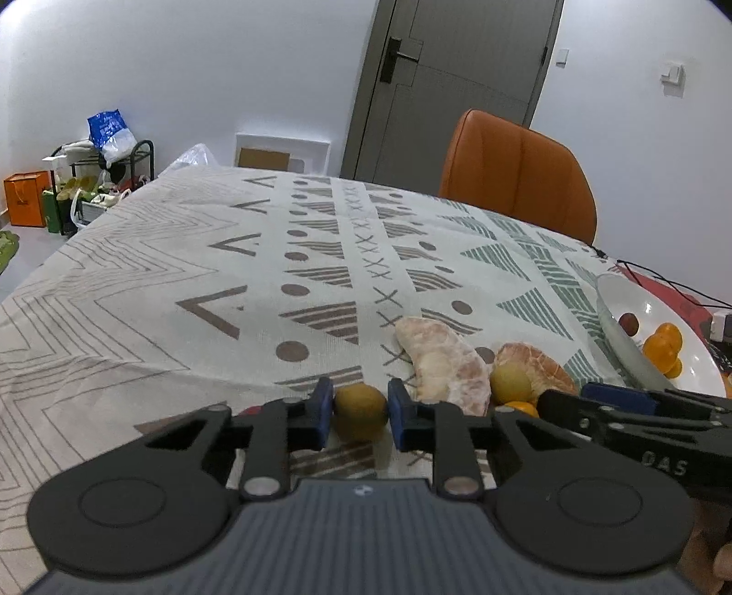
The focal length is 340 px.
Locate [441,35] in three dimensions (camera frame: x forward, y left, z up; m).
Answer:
(1.154, -0.361, 1.233)

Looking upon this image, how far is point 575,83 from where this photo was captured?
103.6cm

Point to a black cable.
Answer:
[665, 280]

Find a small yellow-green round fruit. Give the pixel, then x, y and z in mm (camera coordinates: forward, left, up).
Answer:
(360, 409), at (129, 1, -40)

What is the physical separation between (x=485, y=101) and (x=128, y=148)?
1.740 metres

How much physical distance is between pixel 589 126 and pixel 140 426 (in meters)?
1.556

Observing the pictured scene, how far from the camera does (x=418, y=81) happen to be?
130.1cm

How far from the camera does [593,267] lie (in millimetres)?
410

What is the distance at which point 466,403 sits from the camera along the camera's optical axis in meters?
0.162

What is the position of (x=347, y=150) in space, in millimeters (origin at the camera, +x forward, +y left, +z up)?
(1493, 73, 732)

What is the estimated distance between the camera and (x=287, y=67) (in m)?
1.225

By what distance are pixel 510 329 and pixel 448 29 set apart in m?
1.580

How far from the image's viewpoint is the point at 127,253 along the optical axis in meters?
0.219

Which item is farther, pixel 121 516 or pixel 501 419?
pixel 501 419

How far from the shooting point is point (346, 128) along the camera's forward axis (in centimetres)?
143.1

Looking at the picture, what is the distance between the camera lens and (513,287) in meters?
0.299

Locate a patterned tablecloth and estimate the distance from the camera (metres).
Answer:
[228,283], 0.213 metres

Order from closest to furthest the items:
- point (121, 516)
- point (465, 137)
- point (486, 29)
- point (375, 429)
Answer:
1. point (121, 516)
2. point (375, 429)
3. point (465, 137)
4. point (486, 29)

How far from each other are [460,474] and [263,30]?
1.697 m

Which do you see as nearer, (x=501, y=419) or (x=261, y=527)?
(x=261, y=527)
